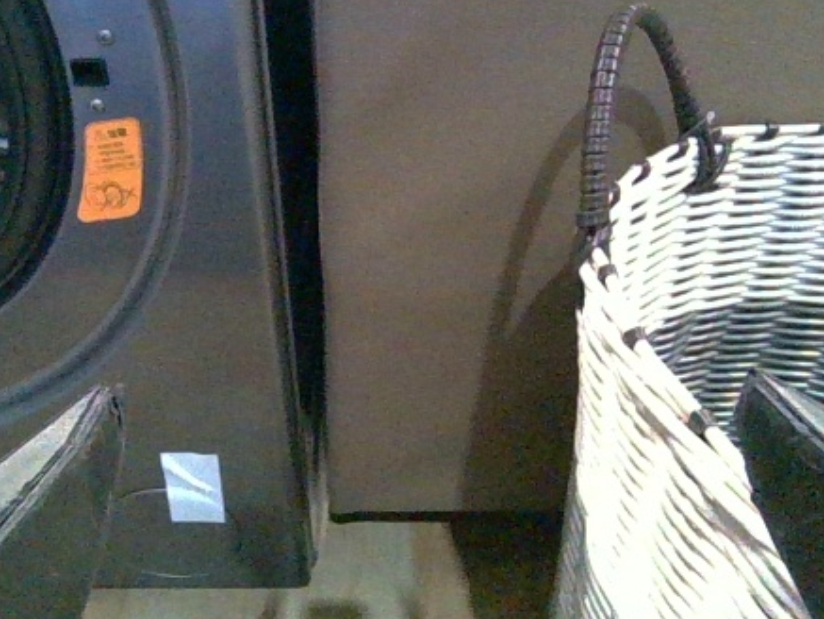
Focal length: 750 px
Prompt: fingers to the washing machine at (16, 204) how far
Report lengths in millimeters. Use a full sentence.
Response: Measured from the fingertips, the washing machine at (16, 204) is 396mm away.

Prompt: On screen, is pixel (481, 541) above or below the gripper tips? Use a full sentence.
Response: Pixel (481, 541) appears below the gripper tips in the shot.

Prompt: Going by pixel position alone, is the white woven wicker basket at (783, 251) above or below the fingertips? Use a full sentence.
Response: The white woven wicker basket at (783, 251) appears above the fingertips in the shot.

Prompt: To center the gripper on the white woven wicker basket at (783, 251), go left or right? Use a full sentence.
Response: Relative to my fingers, the white woven wicker basket at (783, 251) is on my right.

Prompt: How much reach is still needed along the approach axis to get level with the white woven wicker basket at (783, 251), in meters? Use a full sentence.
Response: The approach-axis offset between the TCP and the white woven wicker basket at (783, 251) is 0.312m.

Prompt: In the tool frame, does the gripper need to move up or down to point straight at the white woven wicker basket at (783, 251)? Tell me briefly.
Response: It's down in the gripper's frame.

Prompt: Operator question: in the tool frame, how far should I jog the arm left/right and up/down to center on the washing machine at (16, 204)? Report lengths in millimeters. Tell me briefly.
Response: It's 205mm to the left and 138mm down.

